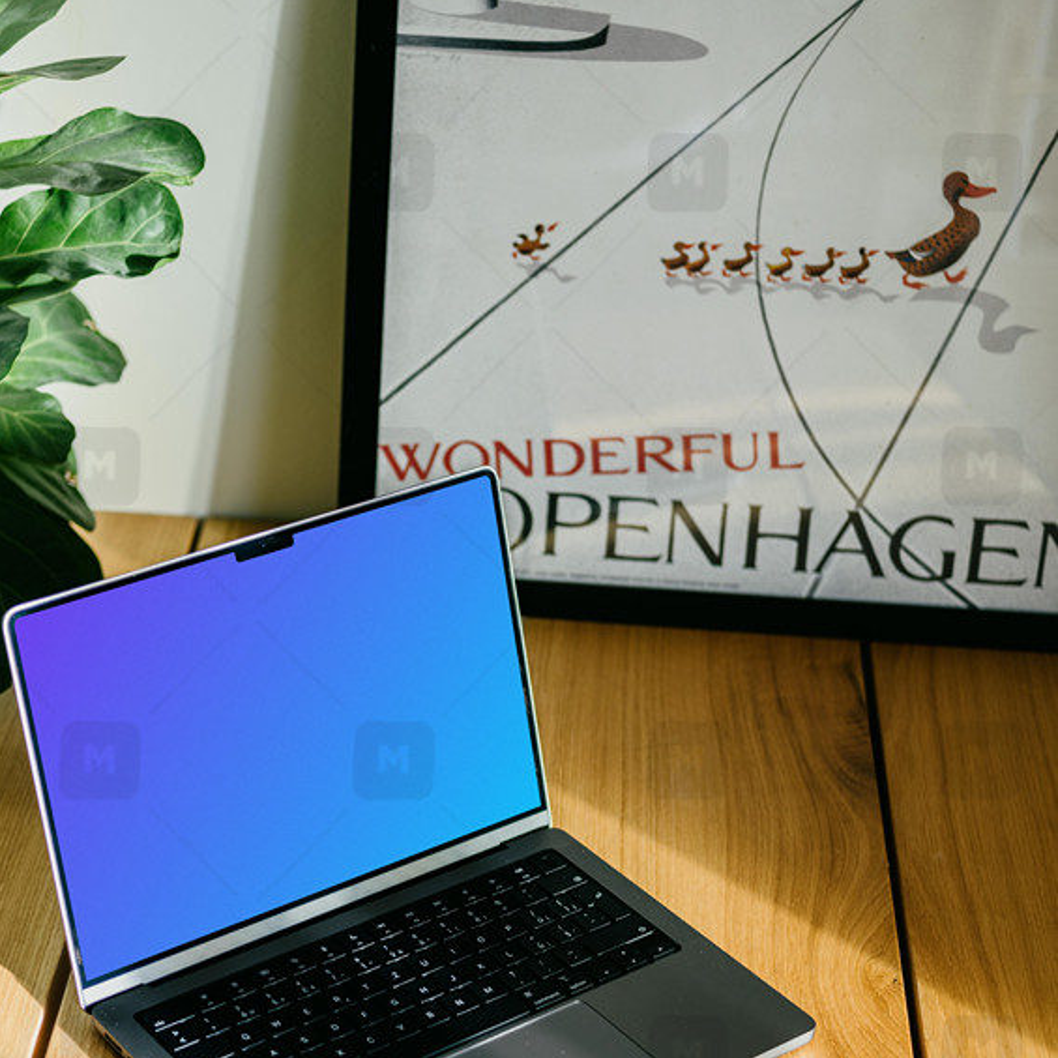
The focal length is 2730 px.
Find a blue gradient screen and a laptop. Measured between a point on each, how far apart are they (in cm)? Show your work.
Blue gradient screen: at (276, 720), depth ≈ 136.7 cm
Laptop: at (352, 871), depth ≈ 140.3 cm
Difference across the image ≈ 8.6 cm
Depth difference = 140.3 − 136.7 = 3.6 cm
Straight-line distance = √(difference across the image² + depth difference²) = √(8.6² + 3.6²) = 9.3 cm
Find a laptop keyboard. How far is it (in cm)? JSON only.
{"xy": [399, 987], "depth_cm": 135.6}
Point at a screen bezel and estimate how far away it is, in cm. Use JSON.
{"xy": [321, 897], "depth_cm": 139.5}
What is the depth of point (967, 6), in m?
1.504
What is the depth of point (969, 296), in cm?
157.1
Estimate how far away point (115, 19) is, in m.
1.605
